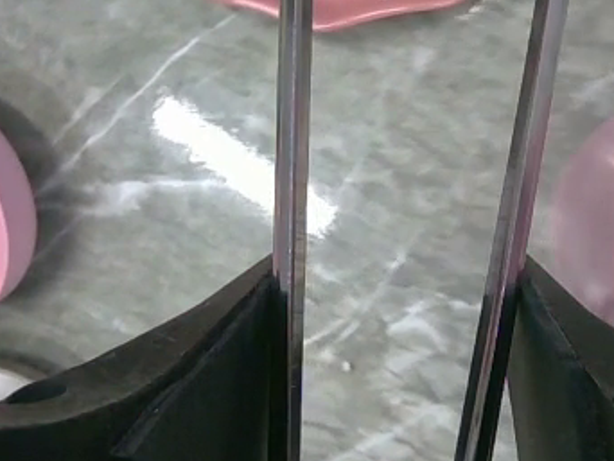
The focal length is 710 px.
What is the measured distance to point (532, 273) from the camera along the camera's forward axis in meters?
0.12

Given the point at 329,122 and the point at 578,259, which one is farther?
the point at 329,122

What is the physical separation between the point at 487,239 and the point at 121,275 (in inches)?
6.43

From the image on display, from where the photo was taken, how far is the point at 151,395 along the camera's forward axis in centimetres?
8.1

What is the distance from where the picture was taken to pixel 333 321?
311 millimetres

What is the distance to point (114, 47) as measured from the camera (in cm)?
30.9

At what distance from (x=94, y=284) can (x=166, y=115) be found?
0.280 feet

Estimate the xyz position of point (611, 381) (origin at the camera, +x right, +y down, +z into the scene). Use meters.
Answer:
(0.034, 0.017, 0.077)

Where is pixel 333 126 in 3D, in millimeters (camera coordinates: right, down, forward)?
(11, -43, 291)

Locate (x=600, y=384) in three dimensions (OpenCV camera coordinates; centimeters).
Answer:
(3.2, 1.7, 7.5)

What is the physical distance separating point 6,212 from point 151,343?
0.717 ft

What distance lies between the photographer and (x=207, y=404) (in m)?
0.09

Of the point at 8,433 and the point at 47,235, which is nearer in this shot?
the point at 8,433

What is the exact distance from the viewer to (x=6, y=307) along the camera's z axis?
0.35 metres

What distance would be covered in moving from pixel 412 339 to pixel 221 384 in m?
0.21

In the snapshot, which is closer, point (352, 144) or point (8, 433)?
point (8, 433)

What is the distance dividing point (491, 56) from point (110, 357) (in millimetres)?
213

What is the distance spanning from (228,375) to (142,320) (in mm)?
245

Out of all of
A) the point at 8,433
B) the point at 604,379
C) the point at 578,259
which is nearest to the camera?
the point at 8,433

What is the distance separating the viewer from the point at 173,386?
8.4 centimetres

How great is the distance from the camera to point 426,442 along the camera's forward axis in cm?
31.2

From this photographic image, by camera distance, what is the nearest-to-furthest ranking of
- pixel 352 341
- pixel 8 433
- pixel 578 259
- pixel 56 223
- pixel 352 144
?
pixel 8 433 → pixel 578 259 → pixel 352 144 → pixel 352 341 → pixel 56 223

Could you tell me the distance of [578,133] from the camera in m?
0.27
